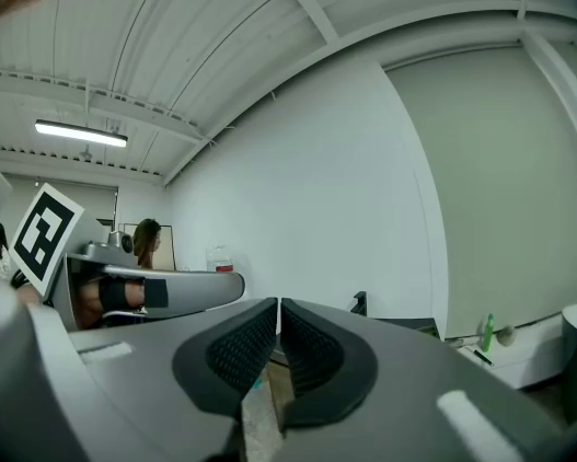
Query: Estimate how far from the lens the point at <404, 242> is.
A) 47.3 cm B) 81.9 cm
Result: B
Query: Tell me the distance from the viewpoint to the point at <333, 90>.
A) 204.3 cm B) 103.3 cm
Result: B
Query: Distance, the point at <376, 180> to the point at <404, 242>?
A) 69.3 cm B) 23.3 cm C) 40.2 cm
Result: C
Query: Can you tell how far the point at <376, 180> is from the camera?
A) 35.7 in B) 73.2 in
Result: A
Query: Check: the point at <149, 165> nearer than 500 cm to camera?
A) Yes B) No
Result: A
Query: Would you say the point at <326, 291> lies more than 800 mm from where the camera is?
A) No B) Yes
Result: B
